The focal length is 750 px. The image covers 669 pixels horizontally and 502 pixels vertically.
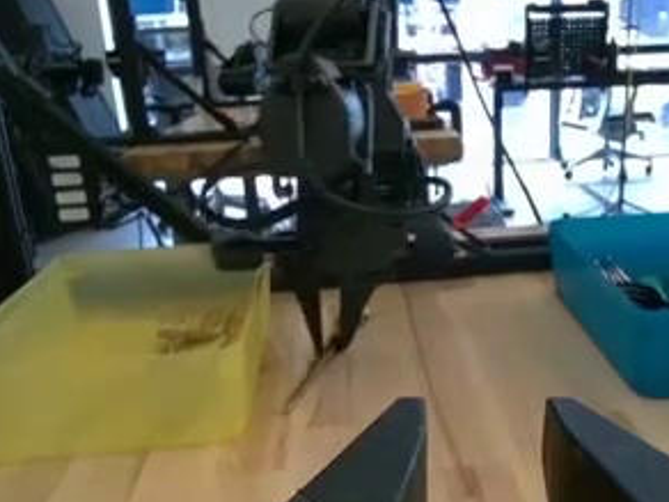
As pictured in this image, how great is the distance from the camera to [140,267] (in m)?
0.69

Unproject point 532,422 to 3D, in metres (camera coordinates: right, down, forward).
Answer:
(0.128, 0.111, 0.461)

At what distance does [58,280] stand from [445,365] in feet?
1.13

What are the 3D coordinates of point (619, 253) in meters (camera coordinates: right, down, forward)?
(0.273, 0.001, 0.683)

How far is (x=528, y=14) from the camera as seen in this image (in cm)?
361.2

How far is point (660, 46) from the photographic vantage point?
12.364 feet

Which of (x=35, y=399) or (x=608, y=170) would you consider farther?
(x=608, y=170)

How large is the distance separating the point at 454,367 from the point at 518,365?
49 mm

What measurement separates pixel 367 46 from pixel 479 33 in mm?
3627

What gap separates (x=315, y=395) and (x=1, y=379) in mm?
195

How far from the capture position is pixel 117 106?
2.39 meters

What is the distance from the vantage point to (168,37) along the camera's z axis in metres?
3.04

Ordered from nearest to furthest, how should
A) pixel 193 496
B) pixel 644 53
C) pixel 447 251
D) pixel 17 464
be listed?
pixel 193 496 → pixel 17 464 → pixel 447 251 → pixel 644 53

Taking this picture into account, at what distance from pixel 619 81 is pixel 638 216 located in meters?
3.29

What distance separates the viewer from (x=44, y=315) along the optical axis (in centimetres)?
62.0

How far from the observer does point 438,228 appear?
1.973 feet

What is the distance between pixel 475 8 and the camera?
3905 millimetres

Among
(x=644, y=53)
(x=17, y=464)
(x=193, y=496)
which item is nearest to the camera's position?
(x=193, y=496)

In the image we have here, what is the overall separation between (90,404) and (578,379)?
0.32 m

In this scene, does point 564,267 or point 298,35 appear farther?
point 564,267

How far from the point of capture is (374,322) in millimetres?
656

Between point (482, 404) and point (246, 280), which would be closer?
point (482, 404)

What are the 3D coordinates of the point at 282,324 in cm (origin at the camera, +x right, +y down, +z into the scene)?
(-4.3, 6.6, 66.9)
